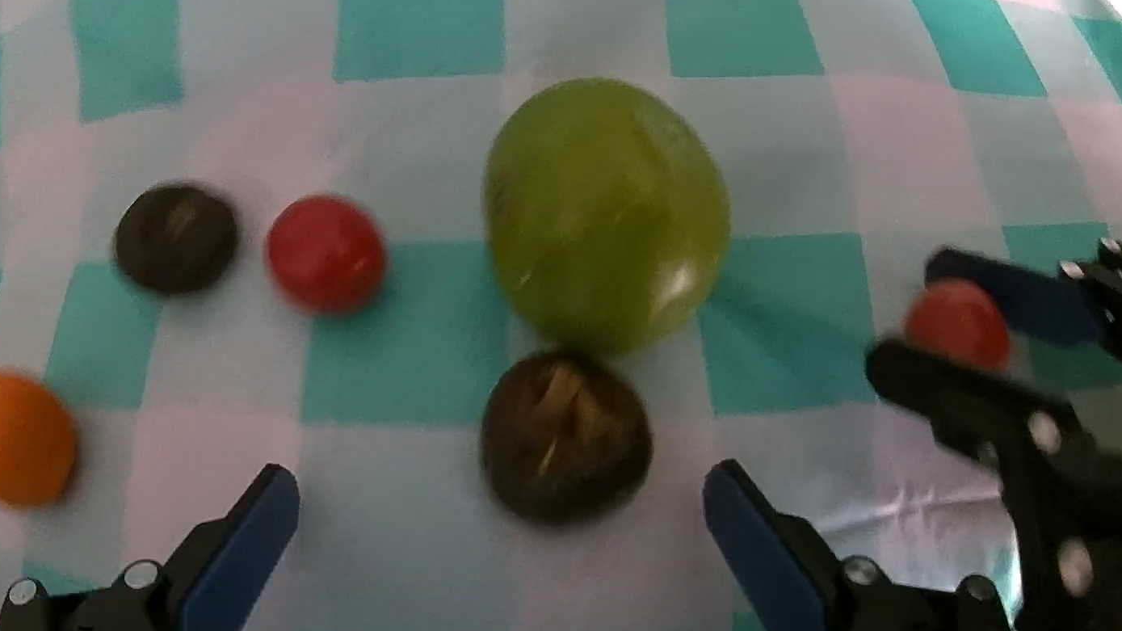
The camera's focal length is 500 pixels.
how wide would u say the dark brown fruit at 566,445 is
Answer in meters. 0.037
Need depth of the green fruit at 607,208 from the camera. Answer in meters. 0.089
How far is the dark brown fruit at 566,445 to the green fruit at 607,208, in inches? 1.9
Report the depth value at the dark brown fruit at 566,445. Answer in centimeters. 9.9
